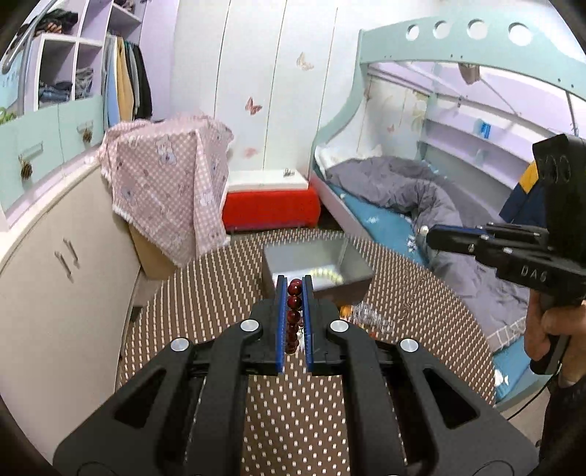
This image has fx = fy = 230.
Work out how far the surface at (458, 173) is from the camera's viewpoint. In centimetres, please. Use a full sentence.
From where the picture was taken, the surface at (458, 173) is about 159.8 centimetres away.
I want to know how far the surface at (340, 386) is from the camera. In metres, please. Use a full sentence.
In camera coordinates, the surface at (340, 386) has a depth of 0.218 metres.
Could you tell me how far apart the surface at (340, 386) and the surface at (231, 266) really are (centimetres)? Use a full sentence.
The direct distance between the surface at (340, 386) and the surface at (231, 266) works out to 26.1 centimetres.
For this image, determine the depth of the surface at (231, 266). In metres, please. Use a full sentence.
The range from the camera to the surface at (231, 266) is 0.379 metres.
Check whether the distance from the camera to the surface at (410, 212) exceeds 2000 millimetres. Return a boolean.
false
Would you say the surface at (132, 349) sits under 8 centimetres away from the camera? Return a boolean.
false
